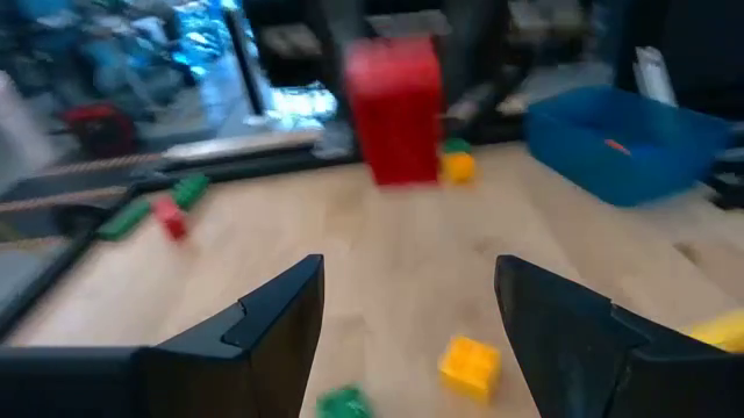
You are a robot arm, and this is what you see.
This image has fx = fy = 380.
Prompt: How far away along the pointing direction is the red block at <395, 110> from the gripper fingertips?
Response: About 4.5 centimeters along the axis.

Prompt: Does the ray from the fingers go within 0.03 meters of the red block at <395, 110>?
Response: no

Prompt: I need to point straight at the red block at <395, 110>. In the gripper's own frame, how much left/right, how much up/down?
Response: It's 0.3 centimeters to the left and 4.3 centimeters up in the gripper's frame.

